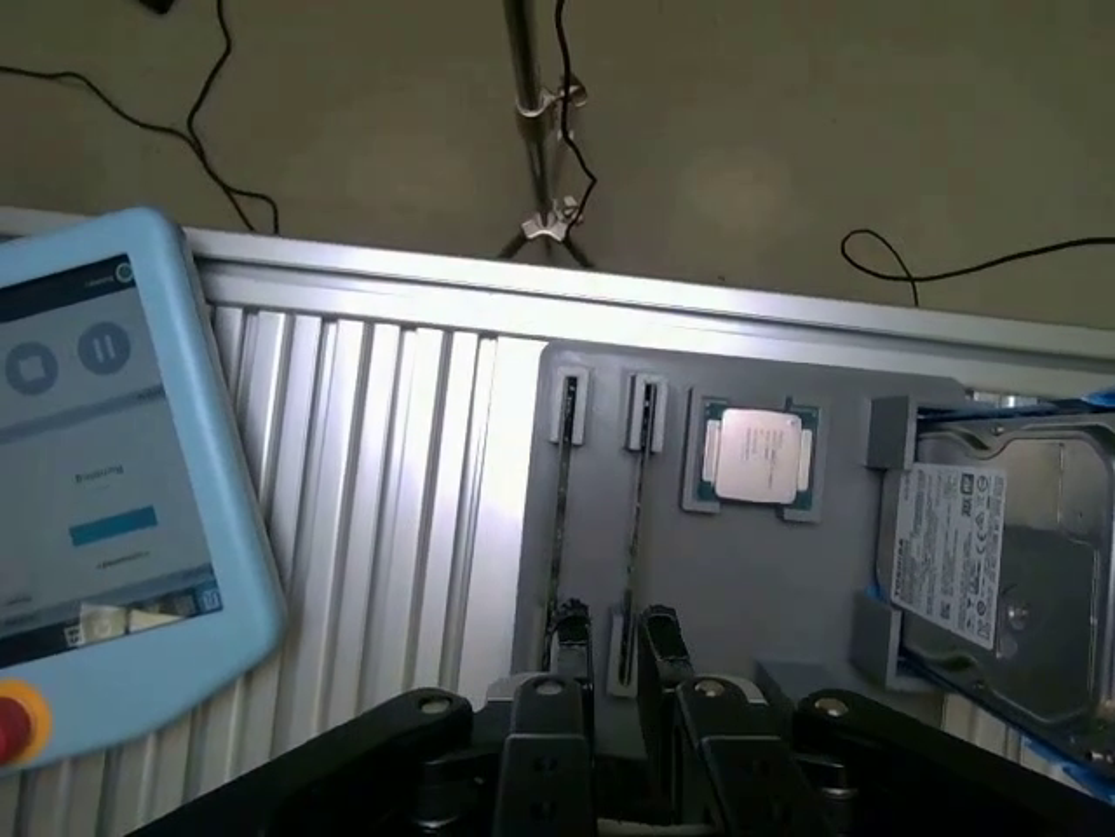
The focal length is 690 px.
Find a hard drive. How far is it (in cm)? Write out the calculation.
Location: (997, 527)
Endpoints: (995, 417), (995, 712)
Size in the image = 712 - 417 = 295 px
True size ~ 10.0 cm
Distance = focal length * true size / size in the image = 690 * 10.0 / 295 = 23.4 cm
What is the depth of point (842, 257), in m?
1.186
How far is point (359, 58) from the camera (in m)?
1.199
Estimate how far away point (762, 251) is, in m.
1.187
